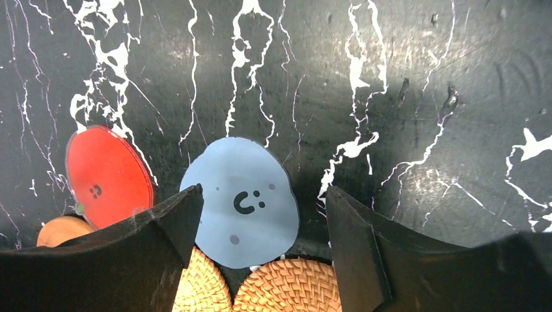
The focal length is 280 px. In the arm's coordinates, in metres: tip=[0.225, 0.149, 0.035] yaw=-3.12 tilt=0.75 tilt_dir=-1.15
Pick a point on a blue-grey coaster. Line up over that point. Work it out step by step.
Blue-grey coaster: at (248, 230)
Spot straight below the gripper: (274, 181)
Gap right in the image ~ -0.019 m
Gap up in the image ~ -0.034 m
Image right, in the arm's axes = (cos(yaw), sin(yaw)) = (cos(-3.12), sin(-3.12)) = (-1.000, -0.022)
Image up, in the arm's axes = (-sin(yaw), cos(yaw)) = (0.022, -1.000)
Move = gap right * image right + gap up * image up = -0.019 * (-1.000, -0.022) + (-0.034) * (0.022, -1.000) = (0.018, 0.034) m
Target = tip + move = (0.225, 0.149) + (0.018, 0.034) = (0.243, 0.183) m
Length of the move = sqrt(0.018**2 + 0.034**2) = 0.038 m
Lined up to begin with (within 0.02 m)? 0.038 >= 0.02, so no
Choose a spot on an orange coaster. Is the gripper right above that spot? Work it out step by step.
Orange coaster: at (66, 227)
Spot straight below the gripper: (274, 181)
Gap right in the image ~ -0.181 m
Gap up in the image ~ -0.054 m
Image right, in the arm's axes = (cos(yaw), sin(yaw)) = (cos(-3.12), sin(-3.12)) = (-1.000, -0.022)
Image up, in the arm's axes = (-sin(yaw), cos(yaw)) = (0.022, -1.000)
Move = gap right * image right + gap up * image up = -0.181 * (-1.000, -0.022) + (-0.054) * (0.022, -1.000) = (0.180, 0.058) m
Target = tip + move = (0.225, 0.149) + (0.180, 0.058) = (0.405, 0.207) m
Length of the move = sqrt(0.180**2 + 0.058**2) = 0.189 m
Lined up (within 0.02 m)? 0.189 >= 0.02, so no
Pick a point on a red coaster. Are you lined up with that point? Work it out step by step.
Red coaster: at (108, 175)
Spot straight below the gripper: (274, 181)
Gap right in the image ~ -0.131 m
Gap up in the image ~ -0.006 m (measured in the arm's xy plane; from this camera angle, the point appears above the landing spot)
Image right, in the arm's axes = (cos(yaw), sin(yaw)) = (cos(-3.12), sin(-3.12)) = (-1.000, -0.022)
Image up, in the arm's axes = (-sin(yaw), cos(yaw)) = (0.022, -1.000)
Move = gap right * image right + gap up * image up = -0.131 * (-1.000, -0.022) + (-0.006) * (0.022, -1.000) = (0.131, 0.009) m
Target = tip + move = (0.225, 0.149) + (0.131, 0.009) = (0.356, 0.158) m
Length of the move = sqrt(0.131**2 + 0.009**2) = 0.131 m
Lined up (within 0.02 m)? 0.131 >= 0.02, so no
